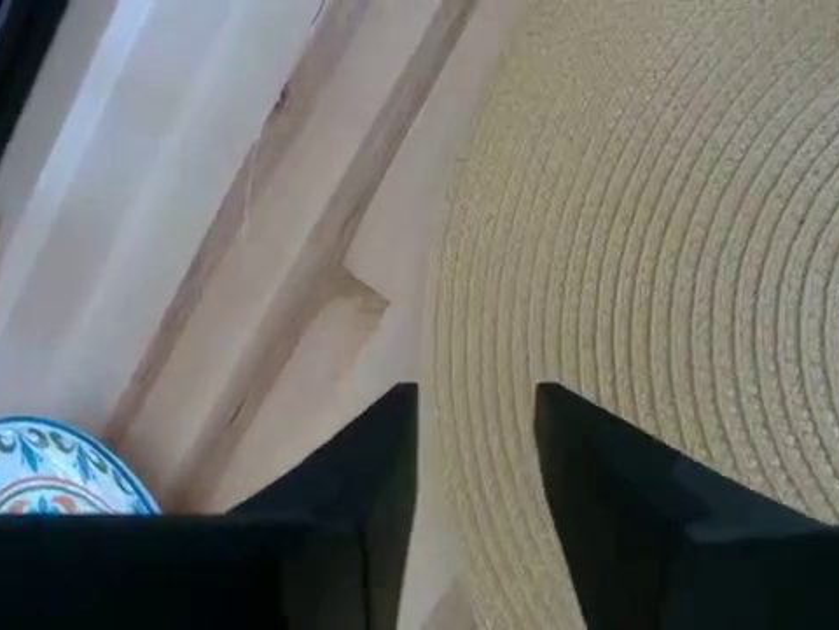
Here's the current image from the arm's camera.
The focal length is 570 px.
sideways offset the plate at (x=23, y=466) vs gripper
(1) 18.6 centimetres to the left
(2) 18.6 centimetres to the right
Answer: (1)
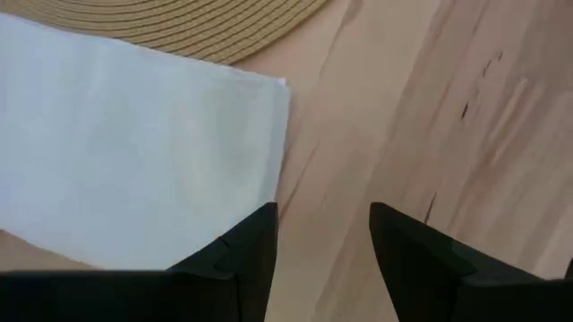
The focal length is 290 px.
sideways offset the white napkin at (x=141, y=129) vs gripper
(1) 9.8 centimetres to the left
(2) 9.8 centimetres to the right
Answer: (1)
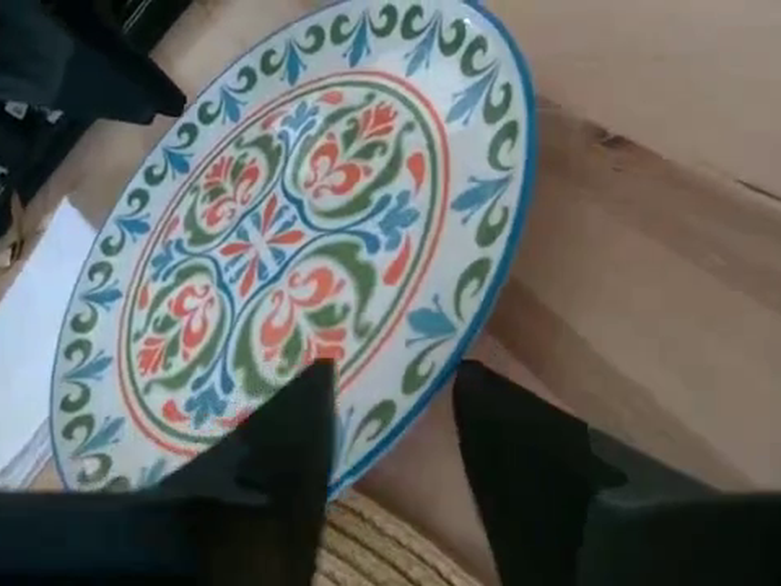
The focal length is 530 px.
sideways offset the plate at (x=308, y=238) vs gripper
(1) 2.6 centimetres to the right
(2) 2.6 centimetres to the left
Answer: (2)
